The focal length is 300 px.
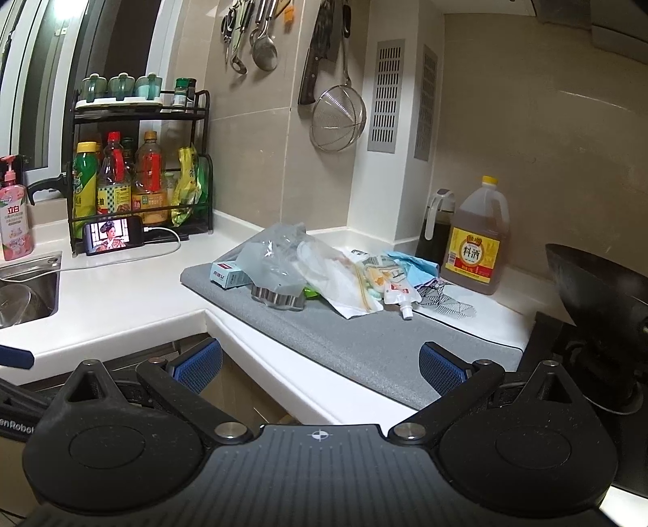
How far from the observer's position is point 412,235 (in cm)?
76.6

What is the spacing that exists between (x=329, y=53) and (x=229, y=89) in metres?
0.316

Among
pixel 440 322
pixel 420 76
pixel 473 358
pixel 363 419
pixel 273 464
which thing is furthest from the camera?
pixel 420 76

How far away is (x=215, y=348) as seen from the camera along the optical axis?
0.396 ft

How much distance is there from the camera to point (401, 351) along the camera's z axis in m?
0.369

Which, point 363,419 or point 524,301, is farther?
point 524,301

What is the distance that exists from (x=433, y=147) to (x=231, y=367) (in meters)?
0.700

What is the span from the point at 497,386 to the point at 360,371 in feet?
0.829

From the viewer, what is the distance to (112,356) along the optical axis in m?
0.334

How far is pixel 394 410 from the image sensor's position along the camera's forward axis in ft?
0.914

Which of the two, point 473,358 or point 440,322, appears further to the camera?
point 440,322

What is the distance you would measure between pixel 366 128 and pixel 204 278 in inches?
20.79

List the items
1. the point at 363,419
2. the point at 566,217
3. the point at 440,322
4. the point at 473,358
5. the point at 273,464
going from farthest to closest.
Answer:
the point at 566,217, the point at 440,322, the point at 473,358, the point at 363,419, the point at 273,464

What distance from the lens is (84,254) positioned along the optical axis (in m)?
0.574

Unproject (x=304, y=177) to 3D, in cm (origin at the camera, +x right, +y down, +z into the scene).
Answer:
(-3.6, -20.2, 64.5)

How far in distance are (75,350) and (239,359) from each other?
23.1 cm

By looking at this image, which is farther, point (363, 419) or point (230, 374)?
point (230, 374)

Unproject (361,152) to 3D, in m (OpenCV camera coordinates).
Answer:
(0.104, -0.295, 0.722)

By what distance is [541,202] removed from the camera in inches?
21.95

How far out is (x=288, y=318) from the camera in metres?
0.407

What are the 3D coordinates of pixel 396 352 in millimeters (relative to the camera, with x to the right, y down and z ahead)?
(95, 104, 365)

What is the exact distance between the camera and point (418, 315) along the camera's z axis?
46.9 cm

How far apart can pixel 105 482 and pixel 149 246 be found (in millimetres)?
761
